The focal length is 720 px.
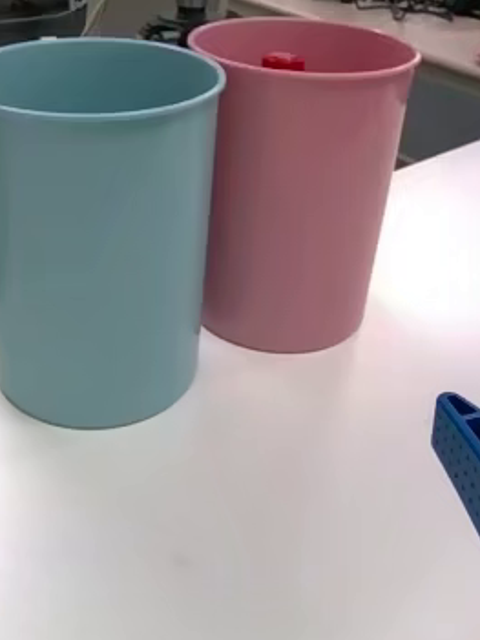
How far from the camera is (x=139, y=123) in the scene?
1.186ft

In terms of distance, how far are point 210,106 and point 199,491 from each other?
0.756ft

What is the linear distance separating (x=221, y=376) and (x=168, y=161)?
20.0cm

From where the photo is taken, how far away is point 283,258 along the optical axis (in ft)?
1.687

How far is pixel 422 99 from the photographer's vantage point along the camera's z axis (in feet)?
12.045

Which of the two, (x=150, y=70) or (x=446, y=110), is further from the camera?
(x=446, y=110)

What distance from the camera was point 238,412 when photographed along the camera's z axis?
0.510 meters

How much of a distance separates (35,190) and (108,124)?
5.7 centimetres

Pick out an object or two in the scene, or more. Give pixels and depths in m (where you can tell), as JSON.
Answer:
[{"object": "pink bin", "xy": [294, 177], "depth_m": 0.475}, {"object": "cap", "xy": [283, 62]}]

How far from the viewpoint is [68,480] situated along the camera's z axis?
0.447 meters

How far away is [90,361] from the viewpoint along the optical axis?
1.477 feet

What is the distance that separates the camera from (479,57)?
167.5 centimetres

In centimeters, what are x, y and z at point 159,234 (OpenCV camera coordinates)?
(-4.7, -5.0, 41.4)

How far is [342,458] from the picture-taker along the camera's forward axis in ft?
1.589

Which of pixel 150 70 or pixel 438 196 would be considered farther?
pixel 438 196

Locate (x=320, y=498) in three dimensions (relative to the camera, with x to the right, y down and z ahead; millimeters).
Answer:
(47, 106, 456)

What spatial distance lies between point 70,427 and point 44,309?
0.318 feet

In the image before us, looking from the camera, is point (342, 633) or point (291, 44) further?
point (291, 44)
